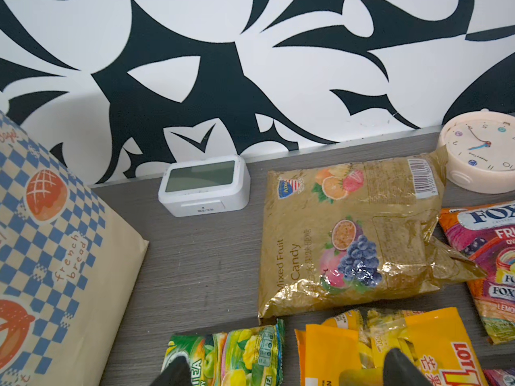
Input: How far must I translate sideways so my jaws align with the round cream clock at pixel x=496, y=148 (centimetres)?
Output: 28 cm right
Input: How far must I translate sideways so my jaws align with the orange-yellow packet at pixel x=349, y=344 (centimetres)?
Output: 5 cm right
Input: The green packet at pixel x=236, y=361, left or right of the fingertips, and how much (centimetres)?
Output: 6 cm left
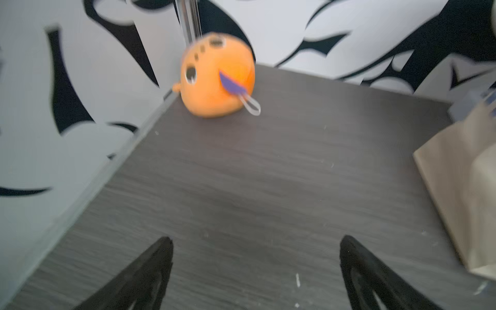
Input: How far must I translate sideways so my jaws align with the orange plush toy at pixel x=217, y=66 (centimetres)?
Output: 4 cm left
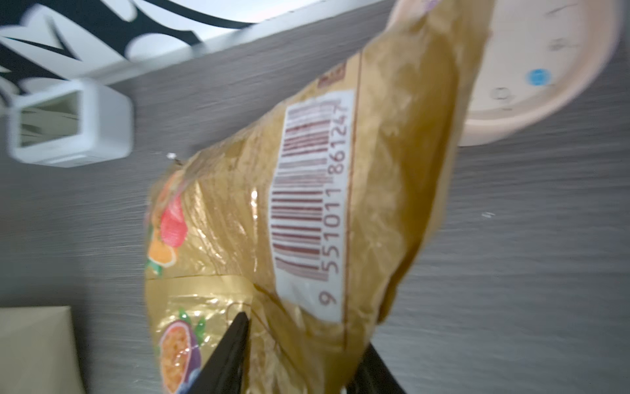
Input: How far must I translate sideways so my jaws align with the round cream clock at pixel x=552, y=40 (centimetres)?
Output: 16 cm right
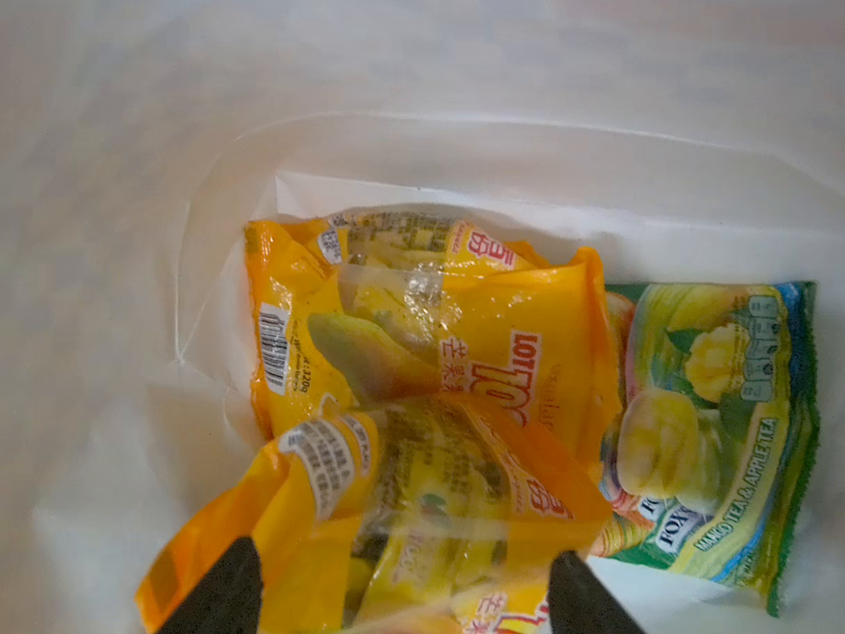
Input: How far must I translate sideways so my jaws align with the green packet at pixel x=709, y=446 (centimetres)?
Output: 12 cm right
